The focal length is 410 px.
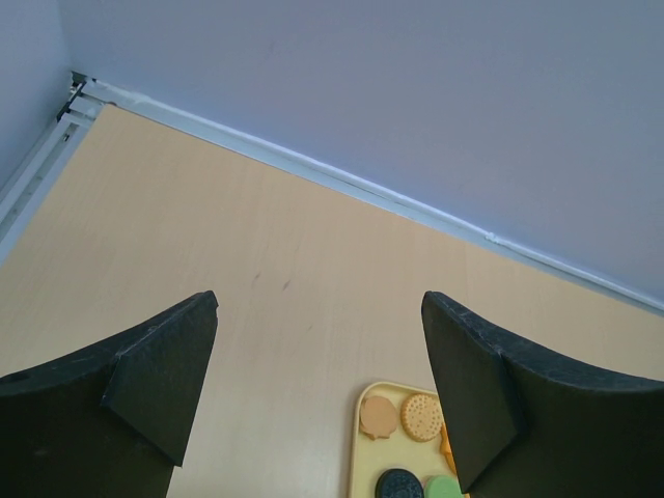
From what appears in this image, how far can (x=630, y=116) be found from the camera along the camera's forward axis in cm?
44.0

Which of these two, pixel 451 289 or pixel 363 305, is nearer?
pixel 363 305

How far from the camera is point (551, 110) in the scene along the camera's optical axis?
1.467 ft

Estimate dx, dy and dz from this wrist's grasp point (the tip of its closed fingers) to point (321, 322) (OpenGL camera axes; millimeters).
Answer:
(-9, -57, -294)

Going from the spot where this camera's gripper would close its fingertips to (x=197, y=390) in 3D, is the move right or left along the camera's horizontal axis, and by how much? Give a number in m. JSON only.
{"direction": "left", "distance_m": 0.039}

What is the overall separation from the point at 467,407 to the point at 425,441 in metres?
0.362

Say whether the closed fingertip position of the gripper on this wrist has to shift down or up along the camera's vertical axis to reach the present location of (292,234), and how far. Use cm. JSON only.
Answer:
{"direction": "up", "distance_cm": 4.0}

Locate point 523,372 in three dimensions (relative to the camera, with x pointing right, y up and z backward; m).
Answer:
(0.035, -0.022, -0.075)

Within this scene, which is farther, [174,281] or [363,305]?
[363,305]

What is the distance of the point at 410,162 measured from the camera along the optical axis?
54.1 cm

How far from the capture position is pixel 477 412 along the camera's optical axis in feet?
0.322

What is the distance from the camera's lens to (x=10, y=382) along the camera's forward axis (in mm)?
71

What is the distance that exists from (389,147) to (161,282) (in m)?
0.319

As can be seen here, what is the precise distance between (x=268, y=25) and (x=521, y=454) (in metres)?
0.442

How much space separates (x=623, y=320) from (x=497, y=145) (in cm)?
41.0

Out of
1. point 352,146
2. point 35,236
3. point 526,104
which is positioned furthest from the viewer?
point 352,146

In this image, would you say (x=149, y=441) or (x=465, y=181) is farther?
(x=465, y=181)

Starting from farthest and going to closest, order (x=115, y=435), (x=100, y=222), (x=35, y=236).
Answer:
(x=100, y=222) > (x=35, y=236) > (x=115, y=435)

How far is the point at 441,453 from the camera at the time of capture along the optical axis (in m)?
0.428

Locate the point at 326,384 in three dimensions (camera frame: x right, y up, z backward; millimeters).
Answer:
(-9, -132, -413)

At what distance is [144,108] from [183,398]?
18.63 inches

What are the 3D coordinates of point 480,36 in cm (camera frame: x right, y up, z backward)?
(14.1, 21.1, -39.0)

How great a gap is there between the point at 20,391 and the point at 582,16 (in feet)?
1.540

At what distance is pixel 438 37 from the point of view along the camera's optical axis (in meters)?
0.396

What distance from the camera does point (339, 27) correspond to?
1.317 feet

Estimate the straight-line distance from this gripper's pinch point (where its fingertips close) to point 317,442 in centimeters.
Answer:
28.5

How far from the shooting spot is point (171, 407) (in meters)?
0.111
